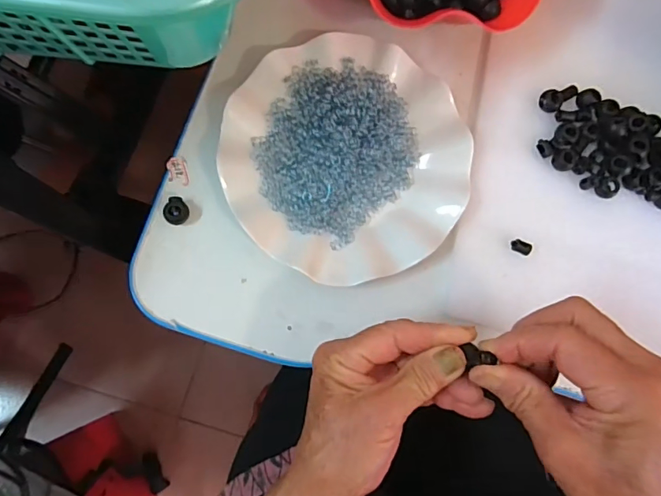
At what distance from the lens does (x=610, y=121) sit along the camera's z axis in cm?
37.1

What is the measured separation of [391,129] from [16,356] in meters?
0.935

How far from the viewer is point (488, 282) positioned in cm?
35.3

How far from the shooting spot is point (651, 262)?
36.9 centimetres

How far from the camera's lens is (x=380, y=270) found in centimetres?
33.4

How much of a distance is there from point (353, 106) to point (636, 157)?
0.226m

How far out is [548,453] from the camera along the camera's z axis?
0.743 ft

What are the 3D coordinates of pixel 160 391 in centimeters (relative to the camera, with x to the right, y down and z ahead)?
(-34.0, 28.7, 93.9)

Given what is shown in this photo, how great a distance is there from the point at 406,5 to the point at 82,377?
0.926m

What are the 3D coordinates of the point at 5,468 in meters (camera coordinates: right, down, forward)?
(-0.413, 0.280, 0.598)

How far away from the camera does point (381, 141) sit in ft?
1.163

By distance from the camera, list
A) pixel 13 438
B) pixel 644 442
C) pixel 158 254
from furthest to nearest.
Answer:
pixel 13 438
pixel 158 254
pixel 644 442

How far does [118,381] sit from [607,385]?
934mm

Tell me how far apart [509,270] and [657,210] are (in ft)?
0.448

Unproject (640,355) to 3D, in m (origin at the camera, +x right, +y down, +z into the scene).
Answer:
(0.153, 0.053, 0.229)

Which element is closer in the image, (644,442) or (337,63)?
(644,442)

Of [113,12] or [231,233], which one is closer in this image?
[113,12]

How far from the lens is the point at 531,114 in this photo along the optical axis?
0.380m

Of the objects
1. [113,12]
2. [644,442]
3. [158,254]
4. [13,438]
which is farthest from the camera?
[13,438]

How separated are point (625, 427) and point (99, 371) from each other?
0.962 meters

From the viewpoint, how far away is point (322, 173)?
1.147 feet

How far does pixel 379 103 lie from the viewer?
1.175 ft

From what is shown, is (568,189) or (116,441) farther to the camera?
(116,441)
